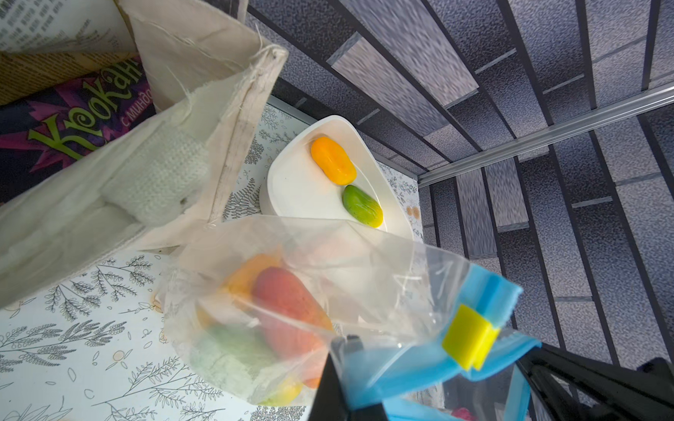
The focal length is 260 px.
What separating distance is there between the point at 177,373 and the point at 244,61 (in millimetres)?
349

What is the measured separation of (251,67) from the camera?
0.13 m

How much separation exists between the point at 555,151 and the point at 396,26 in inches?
22.67

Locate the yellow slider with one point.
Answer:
(467, 342)

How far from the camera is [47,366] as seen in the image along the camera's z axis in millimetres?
254

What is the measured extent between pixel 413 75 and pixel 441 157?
373 mm

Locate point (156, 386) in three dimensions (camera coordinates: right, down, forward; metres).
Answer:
(-0.207, 0.188, 0.305)

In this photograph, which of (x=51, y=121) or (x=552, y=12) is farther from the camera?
(x=552, y=12)

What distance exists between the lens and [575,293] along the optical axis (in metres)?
0.60

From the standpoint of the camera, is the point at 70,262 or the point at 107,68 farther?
the point at 107,68

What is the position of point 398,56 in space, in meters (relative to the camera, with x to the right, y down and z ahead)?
(0.113, -0.267, 0.467)

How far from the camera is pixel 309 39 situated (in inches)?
16.80

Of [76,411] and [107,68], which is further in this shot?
[76,411]

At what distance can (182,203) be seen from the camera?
0.12 metres

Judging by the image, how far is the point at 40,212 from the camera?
108 mm

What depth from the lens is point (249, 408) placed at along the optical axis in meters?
0.37

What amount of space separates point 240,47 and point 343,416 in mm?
157

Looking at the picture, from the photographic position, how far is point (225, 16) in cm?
12.7
